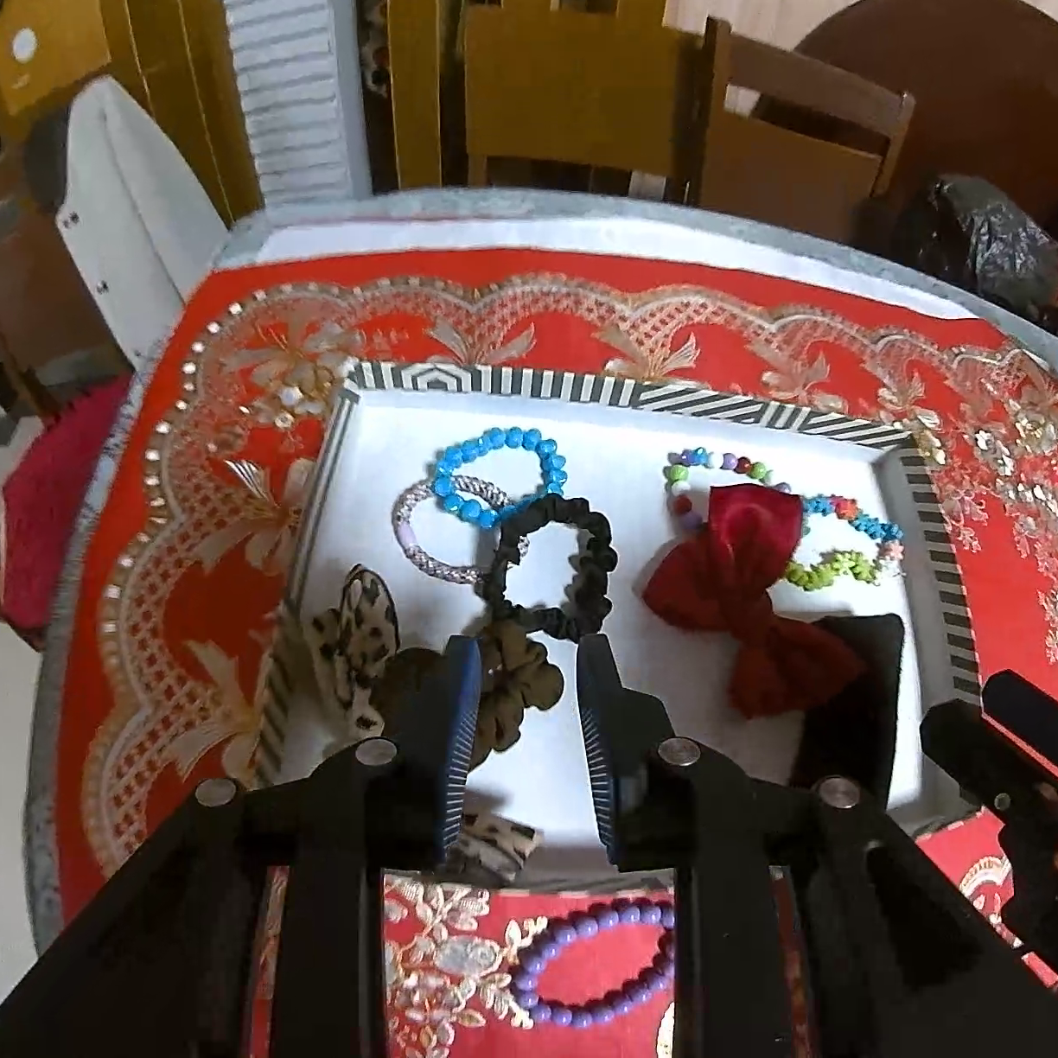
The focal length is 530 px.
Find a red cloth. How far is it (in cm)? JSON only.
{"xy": [86, 428], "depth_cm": 65.4}
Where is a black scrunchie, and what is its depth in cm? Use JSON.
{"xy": [551, 509], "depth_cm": 24.2}
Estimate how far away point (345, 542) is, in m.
0.240
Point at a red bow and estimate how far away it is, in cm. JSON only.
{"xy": [710, 583], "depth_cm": 23.2}
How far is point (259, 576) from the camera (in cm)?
23.5
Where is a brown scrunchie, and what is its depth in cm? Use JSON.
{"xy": [518, 673], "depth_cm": 21.0}
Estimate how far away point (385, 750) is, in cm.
7.8
